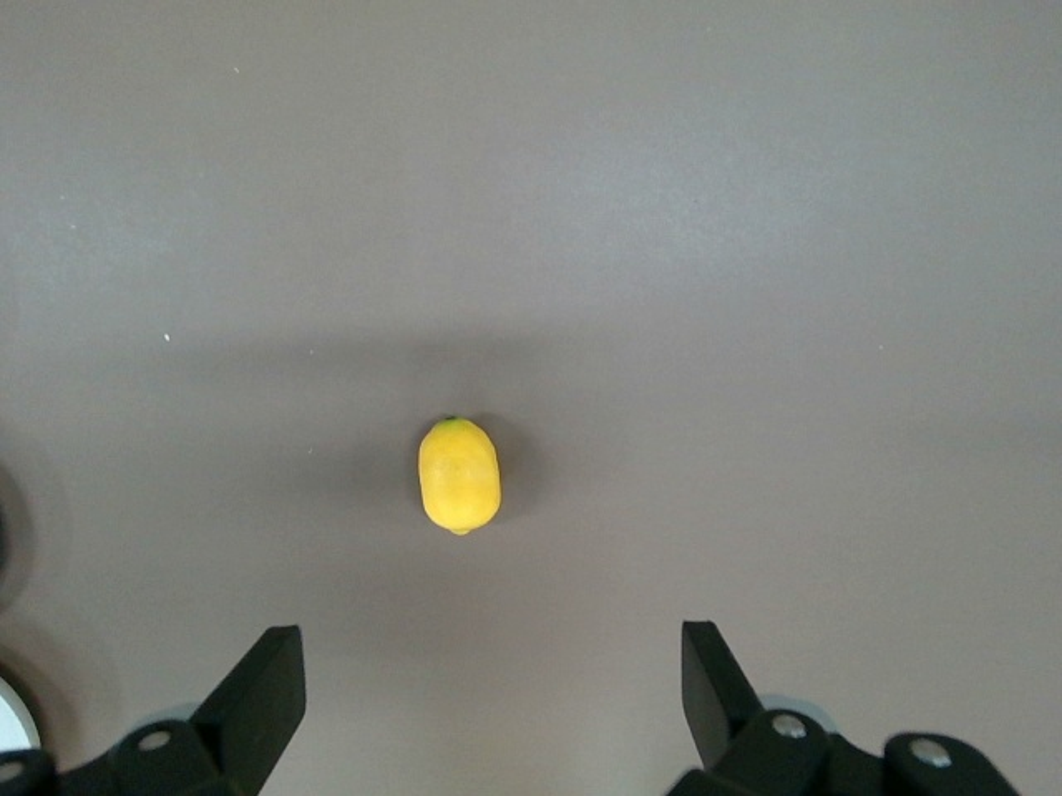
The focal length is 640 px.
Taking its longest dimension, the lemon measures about 8.7cm.
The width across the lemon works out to 5.8cm.
